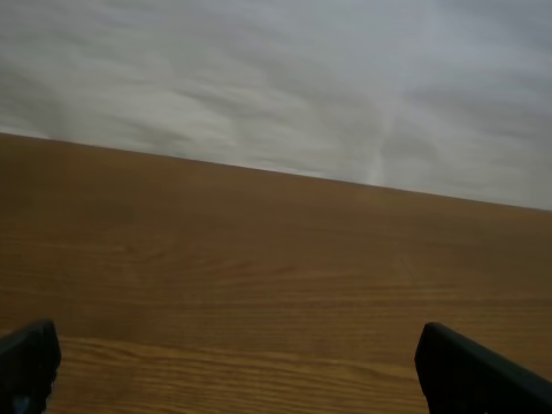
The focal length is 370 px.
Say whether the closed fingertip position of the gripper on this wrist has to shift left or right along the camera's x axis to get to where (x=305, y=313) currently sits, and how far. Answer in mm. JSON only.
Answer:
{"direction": "right", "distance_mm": 39}

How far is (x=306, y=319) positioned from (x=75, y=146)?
0.472 metres

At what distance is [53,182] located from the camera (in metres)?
0.480

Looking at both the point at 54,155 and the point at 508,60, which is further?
the point at 508,60

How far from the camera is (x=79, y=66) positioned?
1.746 feet

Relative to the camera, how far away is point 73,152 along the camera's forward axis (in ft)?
1.864

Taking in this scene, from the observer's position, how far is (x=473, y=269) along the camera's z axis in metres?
0.517

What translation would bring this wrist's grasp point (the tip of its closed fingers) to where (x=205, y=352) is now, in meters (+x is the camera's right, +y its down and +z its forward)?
(-0.049, 0.086, 0.212)

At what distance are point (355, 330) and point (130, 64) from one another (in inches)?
18.87

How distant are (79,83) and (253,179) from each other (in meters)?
0.311

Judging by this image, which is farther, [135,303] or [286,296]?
[286,296]

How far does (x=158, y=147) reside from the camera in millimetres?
617

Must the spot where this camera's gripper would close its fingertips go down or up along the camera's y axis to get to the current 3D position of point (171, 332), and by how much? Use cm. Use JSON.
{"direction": "down", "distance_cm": 7.4}

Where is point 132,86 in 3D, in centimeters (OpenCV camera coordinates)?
(-22.4, -18.8, 56.0)

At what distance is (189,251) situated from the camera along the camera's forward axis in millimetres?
419

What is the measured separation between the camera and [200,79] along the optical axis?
0.569 metres

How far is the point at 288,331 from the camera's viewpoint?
0.349 m

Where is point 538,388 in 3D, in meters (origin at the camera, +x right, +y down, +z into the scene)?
(0.045, 0.031, 0.070)

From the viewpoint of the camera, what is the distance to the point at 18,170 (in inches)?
19.04

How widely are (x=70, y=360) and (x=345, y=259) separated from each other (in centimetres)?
32.1

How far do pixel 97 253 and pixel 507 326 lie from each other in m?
0.447

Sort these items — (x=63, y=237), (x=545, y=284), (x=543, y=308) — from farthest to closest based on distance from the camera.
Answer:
(x=545, y=284) > (x=543, y=308) > (x=63, y=237)

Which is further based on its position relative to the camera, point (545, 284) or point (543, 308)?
point (545, 284)

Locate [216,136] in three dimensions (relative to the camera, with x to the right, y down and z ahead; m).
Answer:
(-0.100, -0.118, 0.619)

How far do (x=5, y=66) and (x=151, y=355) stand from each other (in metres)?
0.506

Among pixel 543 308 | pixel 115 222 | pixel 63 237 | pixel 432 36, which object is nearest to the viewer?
pixel 63 237

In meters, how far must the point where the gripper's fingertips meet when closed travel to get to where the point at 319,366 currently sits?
0.254
